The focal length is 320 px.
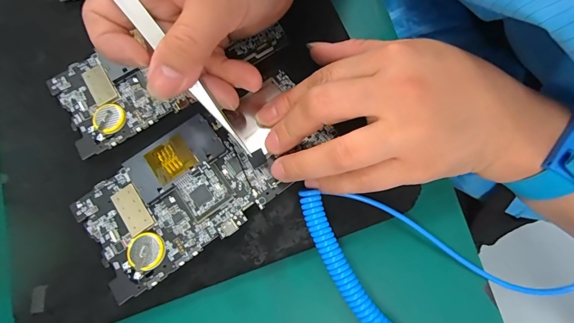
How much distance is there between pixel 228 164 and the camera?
198 mm

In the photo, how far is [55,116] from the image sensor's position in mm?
218

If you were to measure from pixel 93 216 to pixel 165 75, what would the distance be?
3.91 inches

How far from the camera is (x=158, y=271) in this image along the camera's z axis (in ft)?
0.59

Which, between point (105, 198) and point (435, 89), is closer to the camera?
point (435, 89)

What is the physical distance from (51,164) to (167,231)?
0.10 m

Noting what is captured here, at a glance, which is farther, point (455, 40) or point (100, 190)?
point (455, 40)

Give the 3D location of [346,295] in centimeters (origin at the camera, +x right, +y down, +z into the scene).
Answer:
(3.3, 7.5, 17.9)

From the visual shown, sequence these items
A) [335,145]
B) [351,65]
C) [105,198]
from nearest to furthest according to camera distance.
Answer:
[335,145] → [351,65] → [105,198]

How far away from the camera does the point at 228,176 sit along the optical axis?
195 mm

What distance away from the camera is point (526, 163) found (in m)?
0.17

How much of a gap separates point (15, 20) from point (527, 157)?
1.147 feet

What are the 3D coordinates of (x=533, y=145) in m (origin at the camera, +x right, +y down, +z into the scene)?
(0.132, -0.009, 0.172)

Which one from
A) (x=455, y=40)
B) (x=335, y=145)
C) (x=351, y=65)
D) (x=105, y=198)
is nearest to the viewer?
(x=335, y=145)

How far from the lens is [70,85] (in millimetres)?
222

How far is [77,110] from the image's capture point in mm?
215

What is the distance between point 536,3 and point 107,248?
240mm

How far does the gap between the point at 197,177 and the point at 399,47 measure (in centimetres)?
13.6

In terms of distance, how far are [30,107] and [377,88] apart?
231 millimetres

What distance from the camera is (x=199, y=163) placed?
19.7cm

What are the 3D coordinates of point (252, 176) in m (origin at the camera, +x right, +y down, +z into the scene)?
(-0.021, 0.009, 0.195)

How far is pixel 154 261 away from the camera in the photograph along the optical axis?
0.588ft
